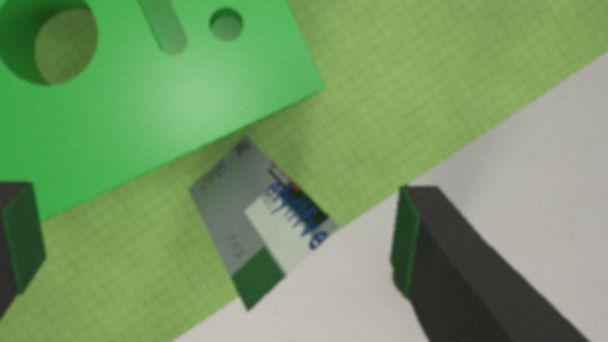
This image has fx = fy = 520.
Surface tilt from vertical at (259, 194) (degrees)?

Roughly 22 deg.

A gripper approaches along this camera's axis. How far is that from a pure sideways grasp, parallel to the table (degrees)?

Roughly 82 deg.

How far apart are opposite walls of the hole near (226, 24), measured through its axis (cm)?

Roughly 1.9 centimetres.

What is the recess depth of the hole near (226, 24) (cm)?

Roughly 2.1 centimetres.

